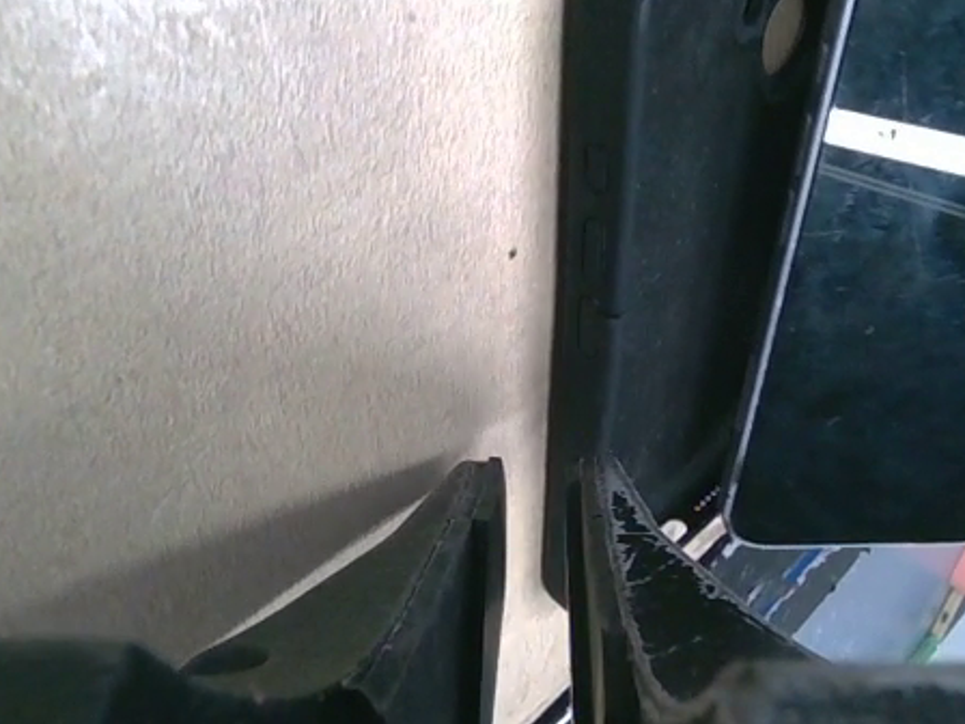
Determine whether the gripper fingers lie to the left or right of the case at (662,203) in image coordinates.
left
Would the gripper fingertips undershoot the case at (662,203) given a forward move of 1 centimeter? Return a boolean.
true
